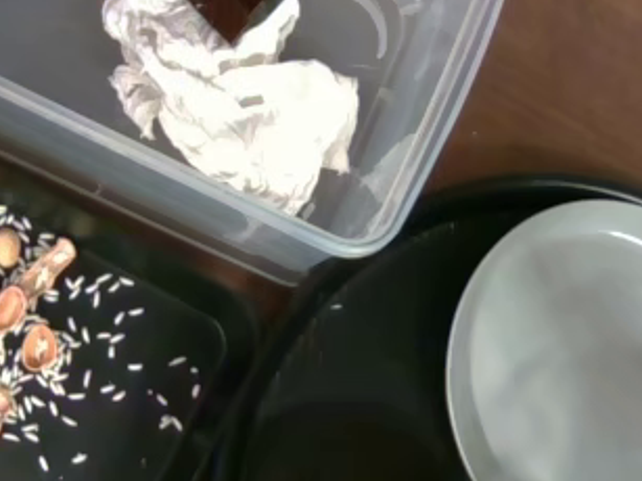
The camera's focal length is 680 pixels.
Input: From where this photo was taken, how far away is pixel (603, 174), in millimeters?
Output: about 388 mm
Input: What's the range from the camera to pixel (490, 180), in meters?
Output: about 0.352 m
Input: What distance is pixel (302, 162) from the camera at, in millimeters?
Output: about 309 mm
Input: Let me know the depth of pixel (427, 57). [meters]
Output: about 0.326 m
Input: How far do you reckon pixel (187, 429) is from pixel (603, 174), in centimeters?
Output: about 26.7 cm
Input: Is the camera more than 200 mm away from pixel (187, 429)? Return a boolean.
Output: true
